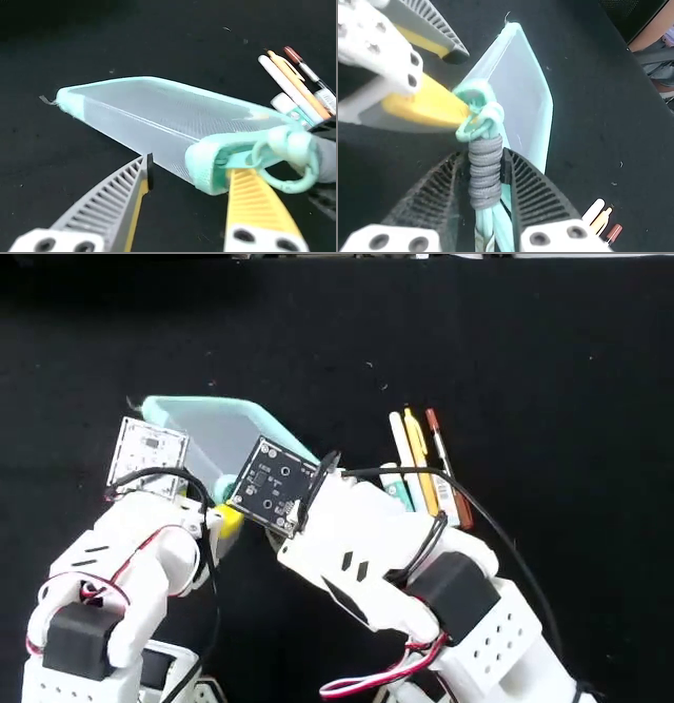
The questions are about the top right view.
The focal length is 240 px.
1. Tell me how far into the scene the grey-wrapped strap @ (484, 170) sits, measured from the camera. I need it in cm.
12.2 cm
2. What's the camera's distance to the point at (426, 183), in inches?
3.9 in
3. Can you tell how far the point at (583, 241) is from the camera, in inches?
2.9 in
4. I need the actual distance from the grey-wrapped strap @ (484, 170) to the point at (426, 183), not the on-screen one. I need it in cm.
3.1 cm
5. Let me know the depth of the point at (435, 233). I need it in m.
0.074 m
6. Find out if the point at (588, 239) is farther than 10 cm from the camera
No
